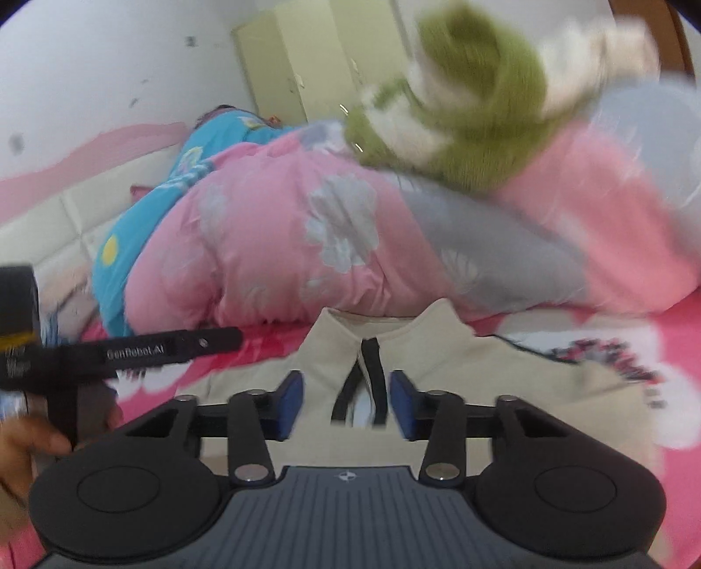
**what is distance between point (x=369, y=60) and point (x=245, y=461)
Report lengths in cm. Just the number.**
206.4

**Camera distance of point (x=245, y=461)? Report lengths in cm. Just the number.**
6.0

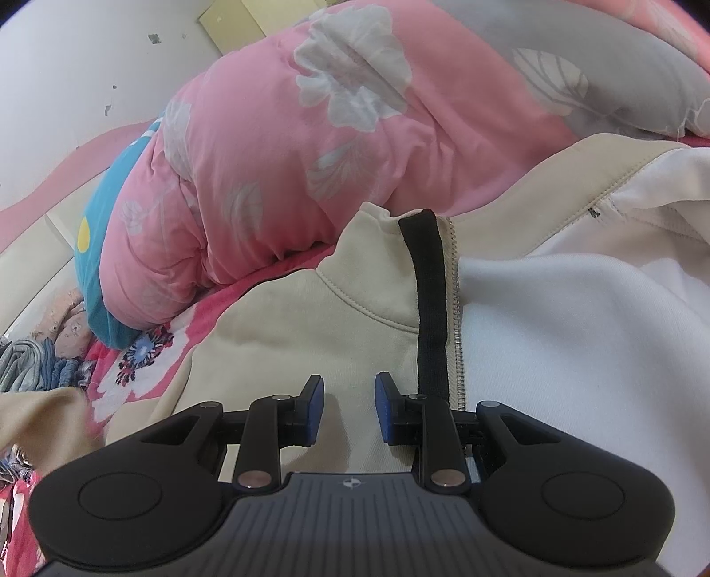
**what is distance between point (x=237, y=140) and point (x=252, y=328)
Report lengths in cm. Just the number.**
14.5

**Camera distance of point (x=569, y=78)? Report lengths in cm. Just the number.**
12.8

